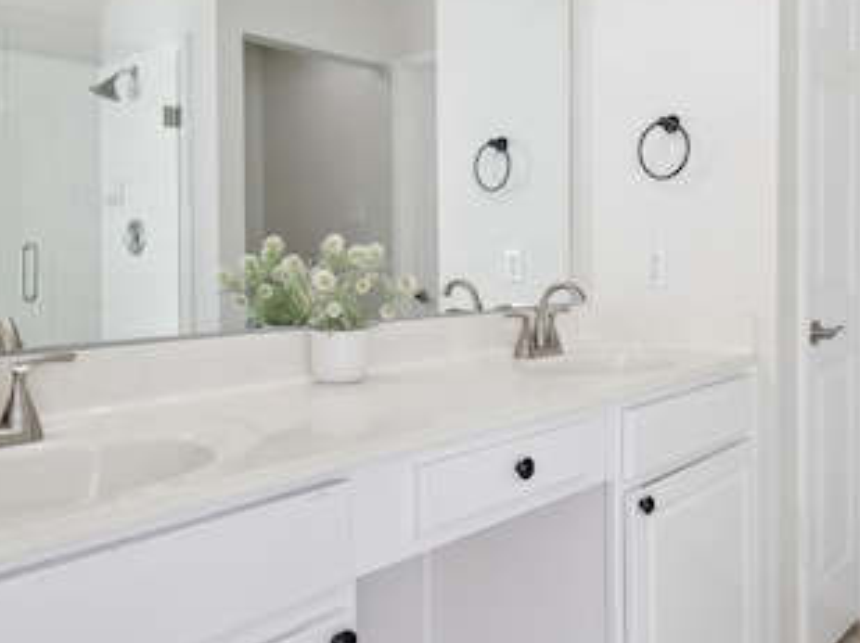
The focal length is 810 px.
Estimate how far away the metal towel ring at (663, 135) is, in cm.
212.7
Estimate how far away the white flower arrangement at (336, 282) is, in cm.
158.0
